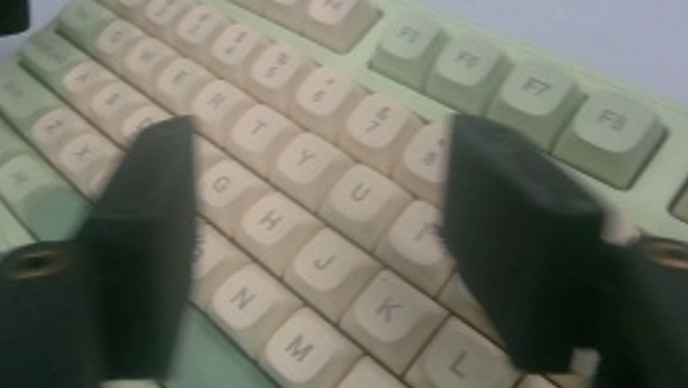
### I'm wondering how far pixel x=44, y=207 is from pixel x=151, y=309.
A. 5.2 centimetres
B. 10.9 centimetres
B

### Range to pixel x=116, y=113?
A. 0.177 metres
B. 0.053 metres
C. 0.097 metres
A

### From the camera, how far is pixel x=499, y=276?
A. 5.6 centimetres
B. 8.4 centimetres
B

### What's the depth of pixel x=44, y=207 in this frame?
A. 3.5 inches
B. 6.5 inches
B

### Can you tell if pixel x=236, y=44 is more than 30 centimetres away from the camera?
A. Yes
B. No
B

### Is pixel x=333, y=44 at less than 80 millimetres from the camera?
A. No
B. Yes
A

